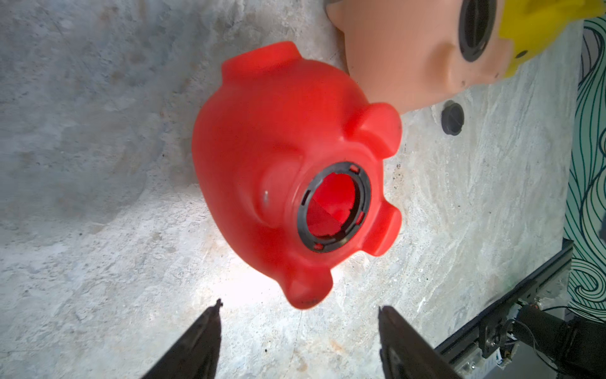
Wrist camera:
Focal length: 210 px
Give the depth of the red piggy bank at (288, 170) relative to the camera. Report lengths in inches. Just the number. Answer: 3.4
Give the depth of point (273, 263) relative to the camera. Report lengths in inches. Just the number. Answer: 4.1
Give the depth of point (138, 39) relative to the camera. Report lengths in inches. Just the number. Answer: 5.5
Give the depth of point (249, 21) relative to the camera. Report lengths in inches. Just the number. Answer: 6.5
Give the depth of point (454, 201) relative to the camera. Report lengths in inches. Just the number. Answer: 11.9
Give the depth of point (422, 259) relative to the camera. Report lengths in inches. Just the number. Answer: 11.2
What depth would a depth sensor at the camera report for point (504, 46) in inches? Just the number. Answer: 5.8
